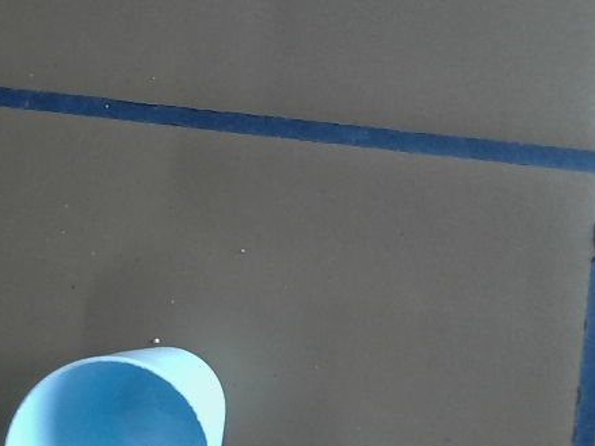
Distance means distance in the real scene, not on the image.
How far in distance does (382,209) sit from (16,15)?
20.7cm

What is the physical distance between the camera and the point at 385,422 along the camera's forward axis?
0.980ft

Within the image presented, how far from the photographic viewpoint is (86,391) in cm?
27.0

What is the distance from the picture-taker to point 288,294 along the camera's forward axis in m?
0.302

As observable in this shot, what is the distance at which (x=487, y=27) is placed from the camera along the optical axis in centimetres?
30.0

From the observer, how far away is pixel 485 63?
30.0 centimetres

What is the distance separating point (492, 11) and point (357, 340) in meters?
0.170

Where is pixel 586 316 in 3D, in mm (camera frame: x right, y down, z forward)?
(135, 44, 296)

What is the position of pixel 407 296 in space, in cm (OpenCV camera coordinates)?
(5.2, 3.5, 30.0)

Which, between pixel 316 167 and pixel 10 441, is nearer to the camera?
pixel 10 441

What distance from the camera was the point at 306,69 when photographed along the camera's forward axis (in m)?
0.304

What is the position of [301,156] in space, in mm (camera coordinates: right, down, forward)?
(2, -32, 303)

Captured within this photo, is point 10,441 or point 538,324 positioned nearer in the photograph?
point 10,441

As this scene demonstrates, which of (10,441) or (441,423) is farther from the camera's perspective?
(441,423)

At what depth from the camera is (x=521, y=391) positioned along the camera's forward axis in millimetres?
296

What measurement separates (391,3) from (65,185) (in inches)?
7.18

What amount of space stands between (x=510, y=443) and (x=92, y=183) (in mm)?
235

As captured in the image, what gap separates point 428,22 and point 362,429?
197 mm

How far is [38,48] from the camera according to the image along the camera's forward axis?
12.21 inches

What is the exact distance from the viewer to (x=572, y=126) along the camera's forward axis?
0.976 feet

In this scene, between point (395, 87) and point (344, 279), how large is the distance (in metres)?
0.096
